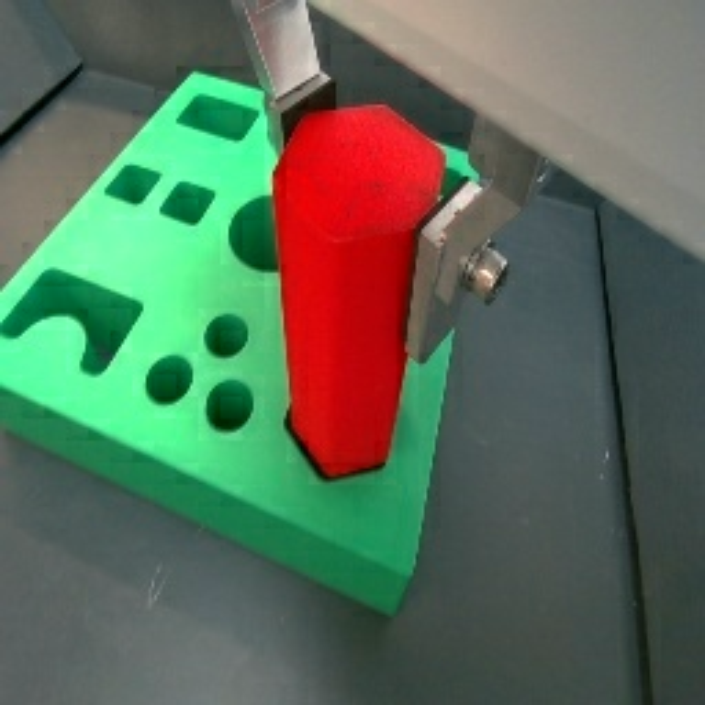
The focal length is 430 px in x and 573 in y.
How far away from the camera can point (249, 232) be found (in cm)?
27.8

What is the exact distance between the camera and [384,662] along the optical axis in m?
0.198

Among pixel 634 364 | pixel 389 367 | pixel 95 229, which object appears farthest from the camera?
pixel 634 364

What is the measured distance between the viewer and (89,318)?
25.2 cm

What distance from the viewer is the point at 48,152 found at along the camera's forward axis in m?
0.357

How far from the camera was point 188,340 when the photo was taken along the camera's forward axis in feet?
0.706

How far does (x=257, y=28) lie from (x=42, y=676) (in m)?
0.217

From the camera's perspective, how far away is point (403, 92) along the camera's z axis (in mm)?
363

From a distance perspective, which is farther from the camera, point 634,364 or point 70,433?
point 634,364

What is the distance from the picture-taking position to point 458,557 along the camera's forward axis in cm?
22.3

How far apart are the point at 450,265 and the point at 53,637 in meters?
0.214

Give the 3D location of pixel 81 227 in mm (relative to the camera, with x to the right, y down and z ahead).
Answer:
(-154, -55, 248)

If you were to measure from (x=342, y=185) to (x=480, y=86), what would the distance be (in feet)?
0.180

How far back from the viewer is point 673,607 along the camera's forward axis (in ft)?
0.664

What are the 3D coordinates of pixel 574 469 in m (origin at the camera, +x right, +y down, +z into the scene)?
(0.135, 0.052, 0.250)

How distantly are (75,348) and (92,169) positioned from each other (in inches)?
7.73

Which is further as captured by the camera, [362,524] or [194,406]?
[194,406]

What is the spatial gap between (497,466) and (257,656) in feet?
0.490

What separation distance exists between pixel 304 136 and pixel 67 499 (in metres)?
0.196

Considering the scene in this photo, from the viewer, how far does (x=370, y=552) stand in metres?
0.172

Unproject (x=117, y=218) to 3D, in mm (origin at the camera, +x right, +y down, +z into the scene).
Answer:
(-135, -59, 253)

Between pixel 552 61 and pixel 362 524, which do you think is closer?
pixel 552 61

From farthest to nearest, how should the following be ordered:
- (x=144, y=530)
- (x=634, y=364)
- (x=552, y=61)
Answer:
(x=634, y=364) → (x=144, y=530) → (x=552, y=61)
